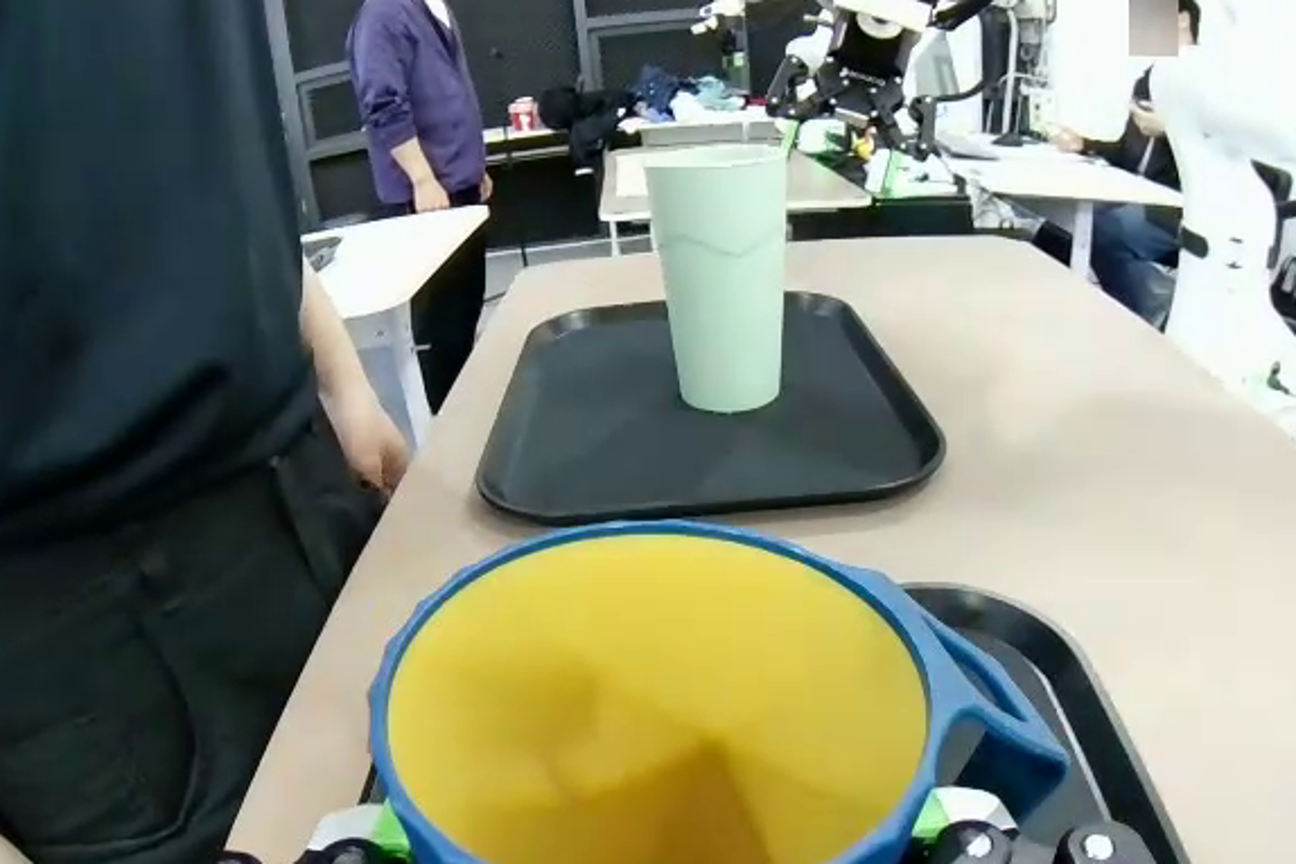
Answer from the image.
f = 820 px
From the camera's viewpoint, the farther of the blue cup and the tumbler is the tumbler.
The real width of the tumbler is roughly 0.075 m.
